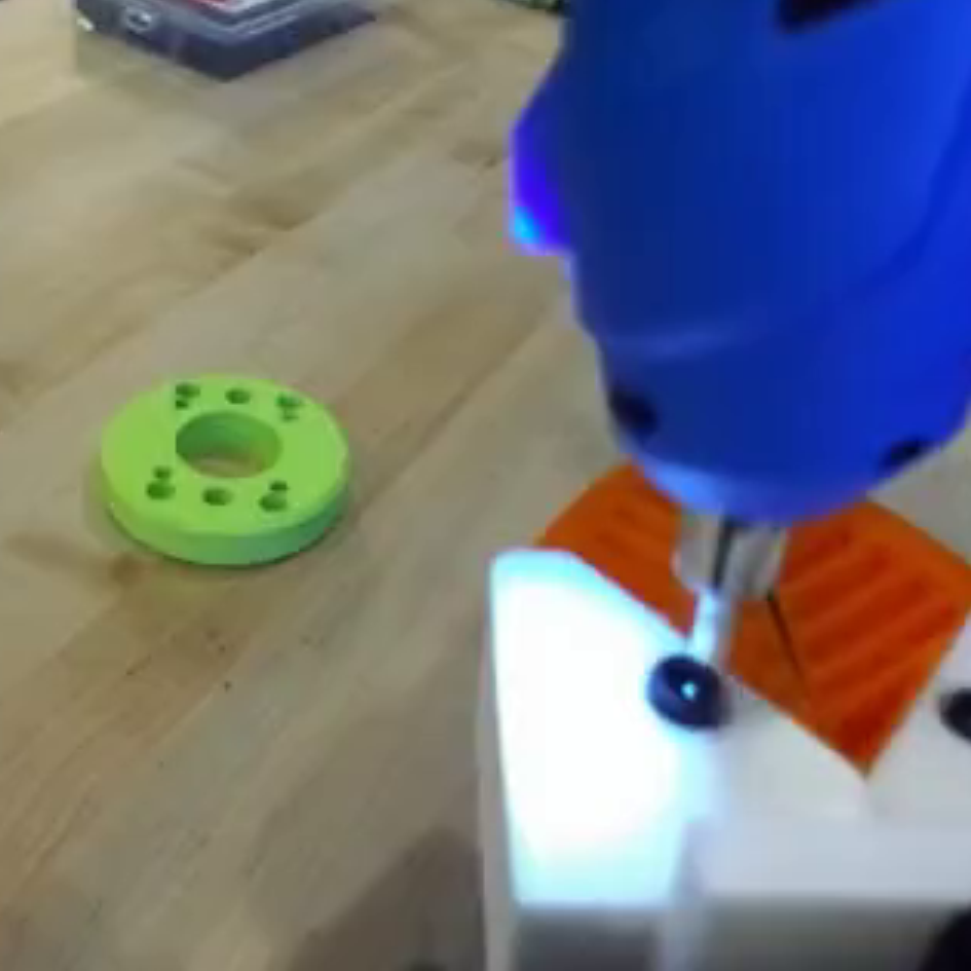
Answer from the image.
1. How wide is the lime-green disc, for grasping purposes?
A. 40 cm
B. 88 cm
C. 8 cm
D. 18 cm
C.
